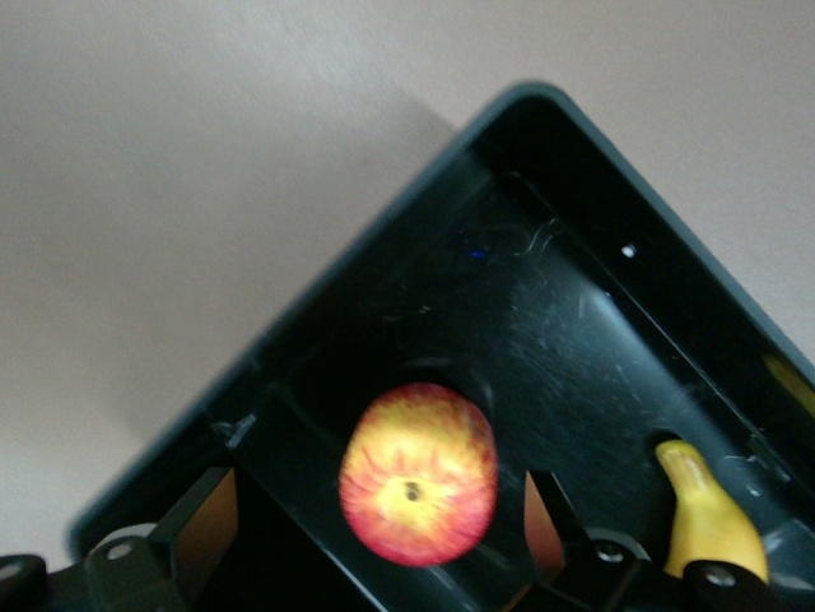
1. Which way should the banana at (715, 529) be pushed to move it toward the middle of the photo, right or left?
left
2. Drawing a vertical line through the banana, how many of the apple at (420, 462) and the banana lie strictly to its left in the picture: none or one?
one
